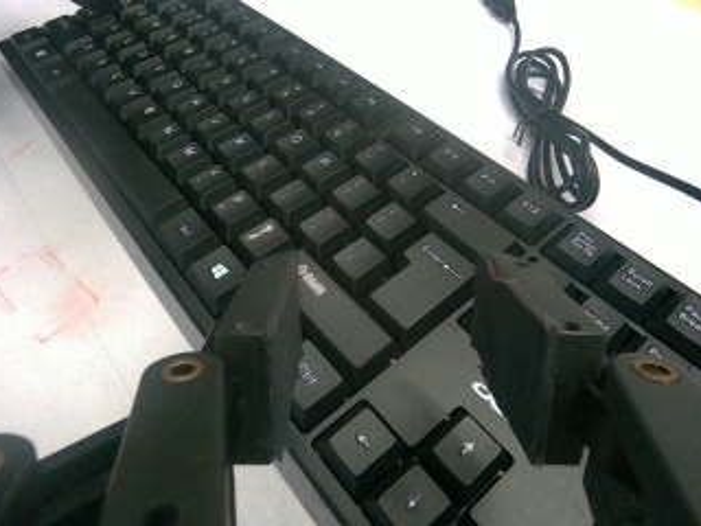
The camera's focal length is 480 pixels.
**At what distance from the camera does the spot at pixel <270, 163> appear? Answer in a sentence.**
The z-distance from the camera to the spot at pixel <270, 163> is 18.7 cm.

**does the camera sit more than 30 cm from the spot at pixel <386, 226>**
No.

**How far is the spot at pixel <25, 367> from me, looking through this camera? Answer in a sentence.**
The spot at pixel <25, 367> lies at roughly 15.8 cm from the camera.

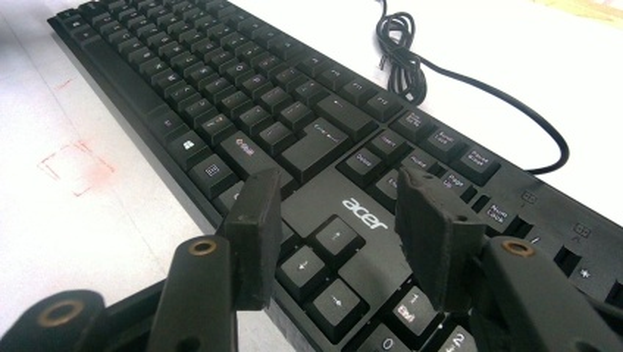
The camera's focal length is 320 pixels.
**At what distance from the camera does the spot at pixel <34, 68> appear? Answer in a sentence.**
The z-distance from the camera to the spot at pixel <34, 68> is 25.1 cm.

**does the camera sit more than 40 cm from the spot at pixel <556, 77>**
No.

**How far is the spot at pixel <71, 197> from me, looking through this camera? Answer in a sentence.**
The spot at pixel <71, 197> lies at roughly 17.4 cm from the camera.

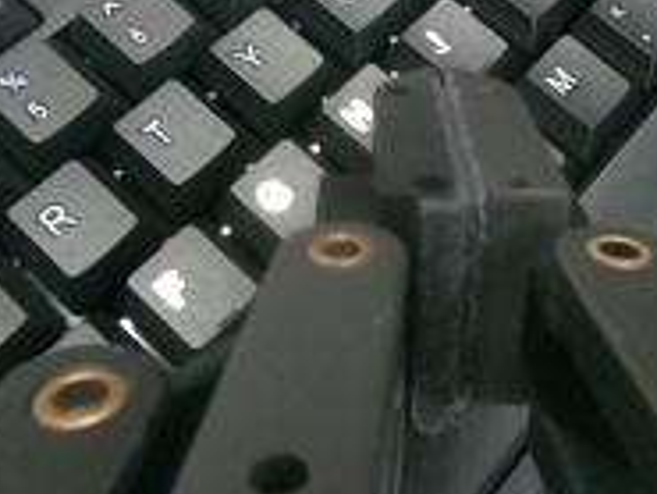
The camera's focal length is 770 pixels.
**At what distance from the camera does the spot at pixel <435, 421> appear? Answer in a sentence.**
The z-distance from the camera to the spot at pixel <435, 421> is 9.5 cm.

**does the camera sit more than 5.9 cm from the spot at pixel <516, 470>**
Yes.

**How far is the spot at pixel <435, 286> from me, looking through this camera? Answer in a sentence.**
The spot at pixel <435, 286> lies at roughly 7.9 cm from the camera.

